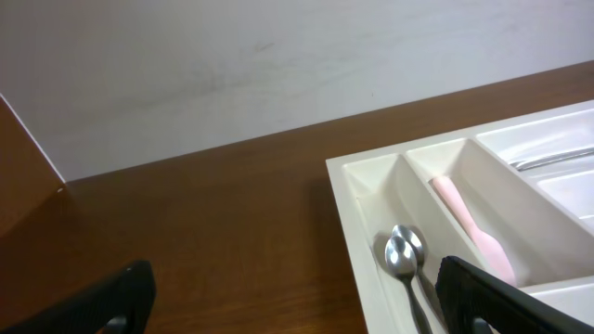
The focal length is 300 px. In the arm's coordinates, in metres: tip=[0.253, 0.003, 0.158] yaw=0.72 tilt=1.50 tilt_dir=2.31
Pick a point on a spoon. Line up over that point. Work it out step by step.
Spoon: at (401, 260)
Spot straight below the gripper: below the image
Offset right in the image ≈ 0.063 m
Offset up in the image ≈ 0.127 m
Image right, in the arm's axes = (cos(yaw), sin(yaw)) = (cos(0.72), sin(0.72)) = (0.752, 0.659)
Image up, in the arm's axes = (-sin(yaw), cos(yaw)) = (-0.659, 0.752)
Move = offset right × image right + offset up × image up = 0.063 × (0.752, 0.659) + 0.127 × (-0.659, 0.752) = (-0.036, 0.137) m
Goal = tip + move = (0.253, 0.003) + (-0.036, 0.137) = (0.217, 0.140) m
Length of the move = √((-0.036)² + 0.137²) = 0.142 m
Lined up before the move (within 0.02 m)? 0.142 ≥ 0.02, so no
